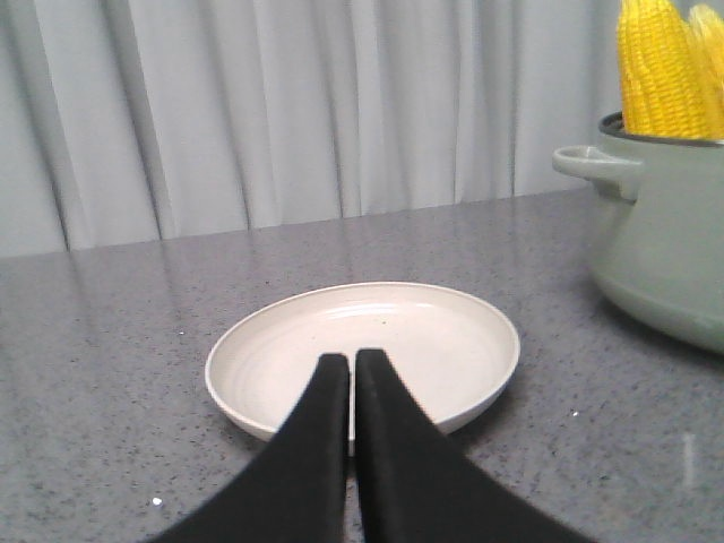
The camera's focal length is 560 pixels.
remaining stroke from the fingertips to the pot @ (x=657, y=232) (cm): 21.7
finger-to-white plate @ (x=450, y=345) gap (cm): 27.9
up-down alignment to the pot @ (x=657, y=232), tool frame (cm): 4.4 down
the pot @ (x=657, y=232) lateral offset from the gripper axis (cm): 19.0 to the right
